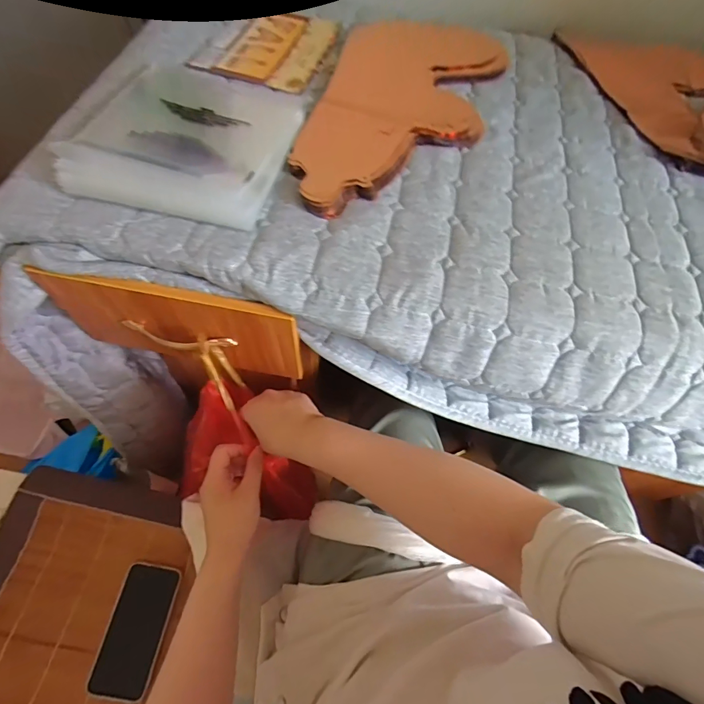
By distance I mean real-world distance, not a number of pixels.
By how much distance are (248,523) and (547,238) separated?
1.504ft

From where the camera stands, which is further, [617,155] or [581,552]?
[617,155]

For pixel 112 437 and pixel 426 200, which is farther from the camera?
pixel 112 437

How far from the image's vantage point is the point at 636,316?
0.40m

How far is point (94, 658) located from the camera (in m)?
0.50

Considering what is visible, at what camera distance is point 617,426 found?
548 millimetres

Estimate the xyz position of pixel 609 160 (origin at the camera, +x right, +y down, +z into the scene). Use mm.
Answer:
(327, -243, 508)

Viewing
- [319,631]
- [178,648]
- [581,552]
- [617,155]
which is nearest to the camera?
[581,552]

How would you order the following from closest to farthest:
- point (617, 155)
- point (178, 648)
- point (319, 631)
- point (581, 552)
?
1. point (581, 552)
2. point (178, 648)
3. point (319, 631)
4. point (617, 155)

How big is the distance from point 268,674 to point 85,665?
254 mm

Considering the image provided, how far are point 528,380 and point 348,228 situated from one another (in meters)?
0.25

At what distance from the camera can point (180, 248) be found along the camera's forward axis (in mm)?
397

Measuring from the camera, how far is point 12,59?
1213 millimetres

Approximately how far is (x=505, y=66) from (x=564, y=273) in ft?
1.22

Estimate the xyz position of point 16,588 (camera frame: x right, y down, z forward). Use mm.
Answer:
(-442, 312, 527)

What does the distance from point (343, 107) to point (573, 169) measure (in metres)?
0.30

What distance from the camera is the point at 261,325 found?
0.44 meters

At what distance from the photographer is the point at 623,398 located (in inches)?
16.36

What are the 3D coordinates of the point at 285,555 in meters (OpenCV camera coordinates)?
(-0.090, 0.273, 0.537)

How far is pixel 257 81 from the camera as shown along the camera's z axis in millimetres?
537

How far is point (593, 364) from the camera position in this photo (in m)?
0.40

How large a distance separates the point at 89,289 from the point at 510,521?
18.98 inches

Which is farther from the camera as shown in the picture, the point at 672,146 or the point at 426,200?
the point at 672,146
